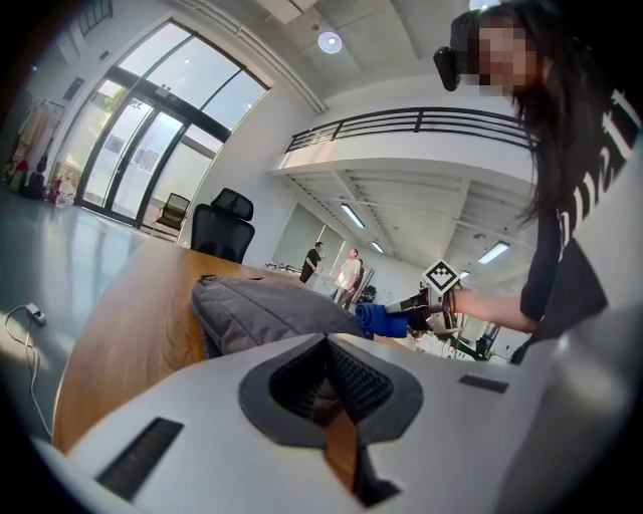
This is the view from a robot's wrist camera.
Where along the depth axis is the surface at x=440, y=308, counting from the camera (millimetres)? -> 266 mm
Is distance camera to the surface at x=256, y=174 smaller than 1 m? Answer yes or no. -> No
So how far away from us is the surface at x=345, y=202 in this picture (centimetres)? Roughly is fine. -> 369 cm
